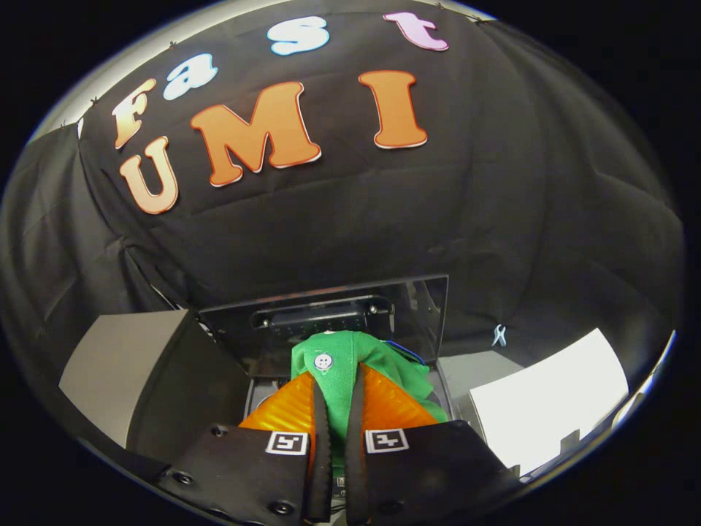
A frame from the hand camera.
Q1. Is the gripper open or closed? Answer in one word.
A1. Closed

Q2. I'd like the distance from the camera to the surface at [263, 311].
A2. around 34 cm

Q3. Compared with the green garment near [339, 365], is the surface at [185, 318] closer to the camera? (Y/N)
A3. N

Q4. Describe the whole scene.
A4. A wide fisheye view shows a gripper at the bottom with orange fingers and black-and-white square markers, next to a piece of green cloth with a button. Behind it is a dark, glossy upright panel, with pale and grey surfaces on both sides. Colourful letters are fixed to a black backdrop above.

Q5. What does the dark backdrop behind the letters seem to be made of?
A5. It seems to be made of black fabric, with visible folds and wrinkles.

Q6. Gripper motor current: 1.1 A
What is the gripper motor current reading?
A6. 1.1 A

